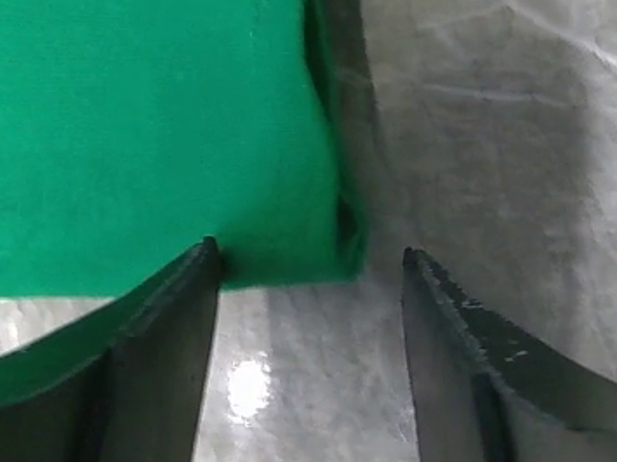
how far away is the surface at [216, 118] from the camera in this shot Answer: 15.7 cm
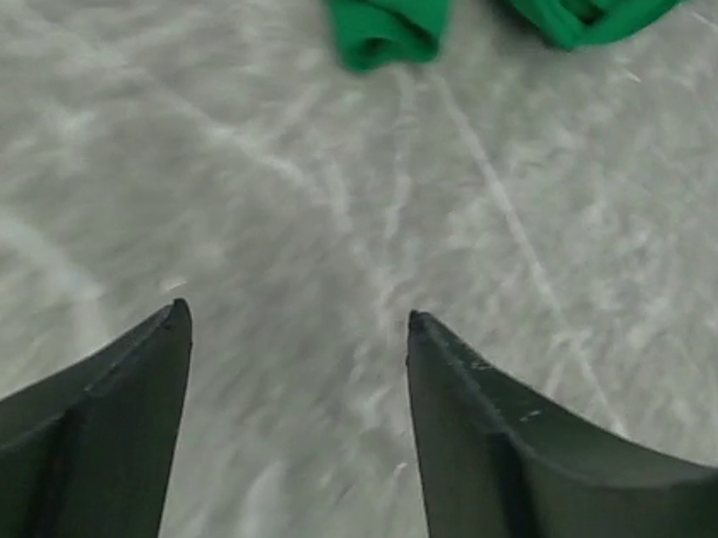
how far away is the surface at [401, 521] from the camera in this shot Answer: 36.1 cm
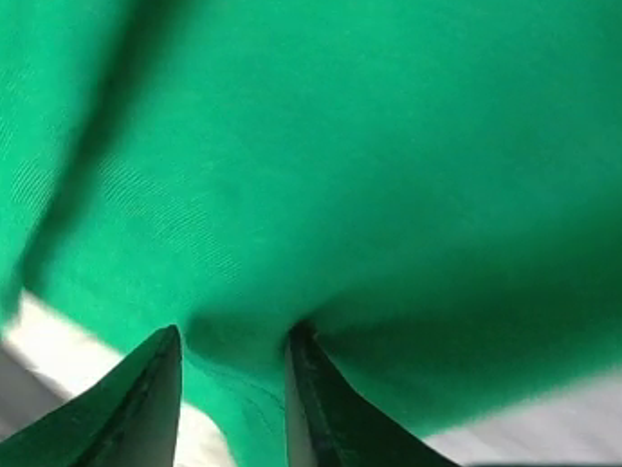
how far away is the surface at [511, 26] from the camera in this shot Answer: 8.7 cm
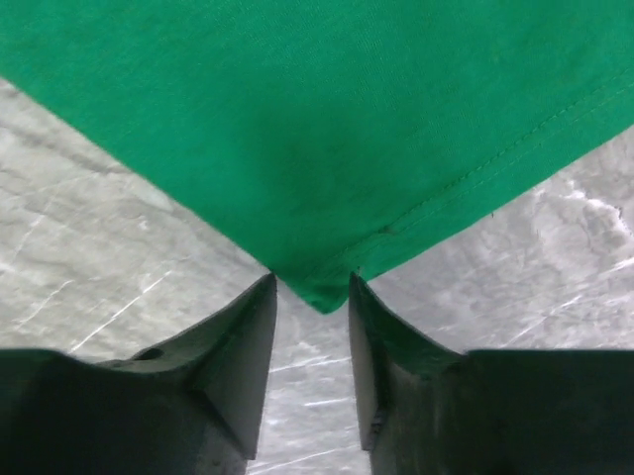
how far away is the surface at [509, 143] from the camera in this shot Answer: 12.8 cm
